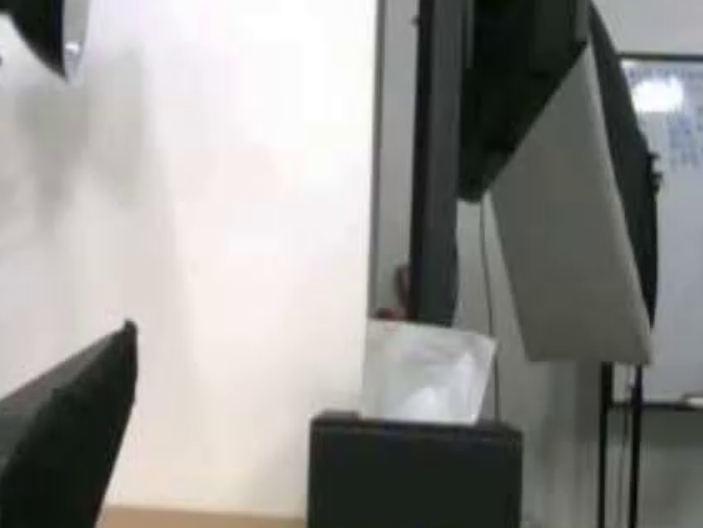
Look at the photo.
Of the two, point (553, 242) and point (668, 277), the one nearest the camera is point (553, 242).
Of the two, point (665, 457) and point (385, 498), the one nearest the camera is point (385, 498).
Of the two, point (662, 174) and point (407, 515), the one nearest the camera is point (407, 515).
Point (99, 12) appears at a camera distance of 0.96 metres.
